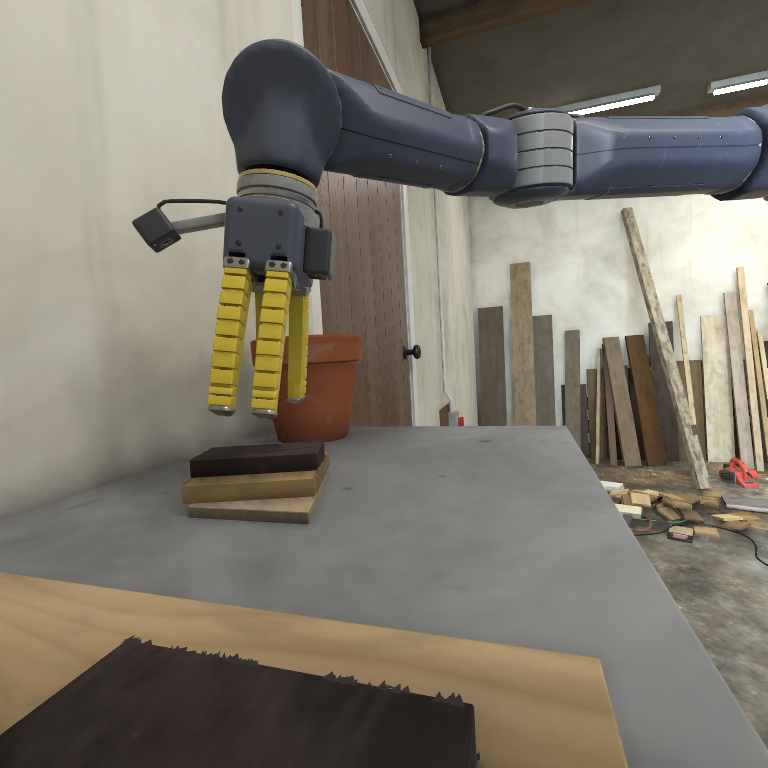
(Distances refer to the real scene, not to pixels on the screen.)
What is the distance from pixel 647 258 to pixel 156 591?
427.6cm

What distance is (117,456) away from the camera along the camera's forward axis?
43.4cm

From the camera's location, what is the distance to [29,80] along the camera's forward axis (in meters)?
0.367

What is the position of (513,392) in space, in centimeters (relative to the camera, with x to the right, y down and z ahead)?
(122.1, 8.0, 400.6)

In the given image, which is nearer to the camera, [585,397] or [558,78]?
[558,78]

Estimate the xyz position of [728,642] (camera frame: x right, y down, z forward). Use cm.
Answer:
(114.2, 85.7, 140.9)

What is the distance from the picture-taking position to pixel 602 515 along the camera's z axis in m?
0.274

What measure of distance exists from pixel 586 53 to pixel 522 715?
10.206ft

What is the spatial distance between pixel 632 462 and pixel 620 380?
0.683 meters

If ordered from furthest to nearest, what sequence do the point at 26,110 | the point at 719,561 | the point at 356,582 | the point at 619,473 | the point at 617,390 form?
the point at 617,390 > the point at 619,473 > the point at 719,561 > the point at 26,110 > the point at 356,582

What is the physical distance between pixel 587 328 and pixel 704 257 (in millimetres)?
1021

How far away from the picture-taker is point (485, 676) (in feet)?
0.395

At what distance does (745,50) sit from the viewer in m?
2.379

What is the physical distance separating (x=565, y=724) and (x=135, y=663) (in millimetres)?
112

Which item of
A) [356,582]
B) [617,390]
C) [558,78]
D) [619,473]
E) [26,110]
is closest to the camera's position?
[356,582]

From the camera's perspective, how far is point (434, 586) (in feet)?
0.661

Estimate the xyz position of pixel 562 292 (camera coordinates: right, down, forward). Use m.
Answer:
(1.601, -0.821, 3.812)

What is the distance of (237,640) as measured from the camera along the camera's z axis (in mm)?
142

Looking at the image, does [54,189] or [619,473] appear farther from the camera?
[619,473]

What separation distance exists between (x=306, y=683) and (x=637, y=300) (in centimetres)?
423.5

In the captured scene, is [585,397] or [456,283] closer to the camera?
[456,283]

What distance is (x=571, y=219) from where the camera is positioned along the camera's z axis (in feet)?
12.283

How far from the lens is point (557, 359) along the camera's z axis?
12.692 feet
